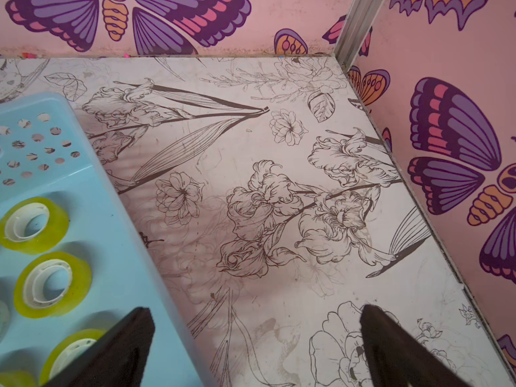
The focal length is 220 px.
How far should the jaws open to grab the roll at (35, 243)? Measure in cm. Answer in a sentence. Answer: The width across the roll at (35, 243) works out to 5.2 centimeters.
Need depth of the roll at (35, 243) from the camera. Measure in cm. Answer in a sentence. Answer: Measured from the camera, the roll at (35, 243) is 20.3 centimeters away.
